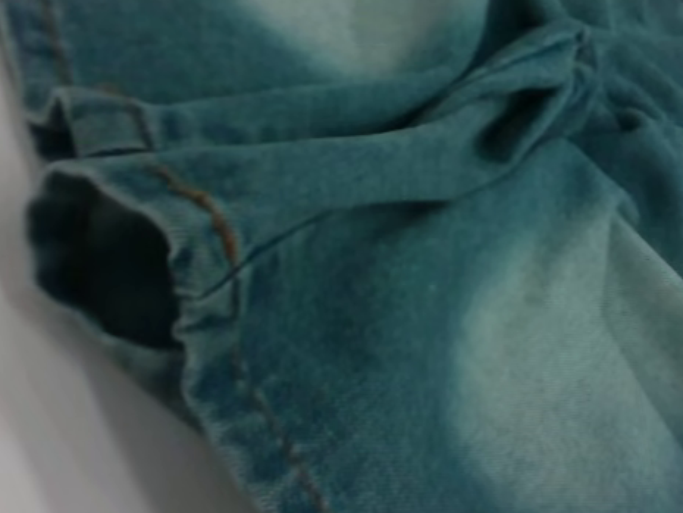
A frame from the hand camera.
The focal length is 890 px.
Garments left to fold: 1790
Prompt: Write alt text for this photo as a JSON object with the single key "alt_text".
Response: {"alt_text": "Close-up of a folded, faded blue denim garment with orange-brown stitching along its edge, on a pale surface."}

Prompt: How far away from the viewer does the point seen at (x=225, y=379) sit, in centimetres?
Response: Somewhere near 19.5 centimetres.

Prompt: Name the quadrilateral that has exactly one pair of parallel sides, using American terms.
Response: A trapezoid

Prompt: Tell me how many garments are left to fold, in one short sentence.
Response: There are 1790 garments left to fold.

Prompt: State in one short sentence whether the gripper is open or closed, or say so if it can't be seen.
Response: No gripper can be seen in the photo, so I can't tell whether it is open or closed.

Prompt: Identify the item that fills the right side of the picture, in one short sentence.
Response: It is a piece of faded blue denim clothing.

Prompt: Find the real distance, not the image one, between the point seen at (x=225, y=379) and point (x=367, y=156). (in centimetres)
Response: About 8.0 centimetres apart.

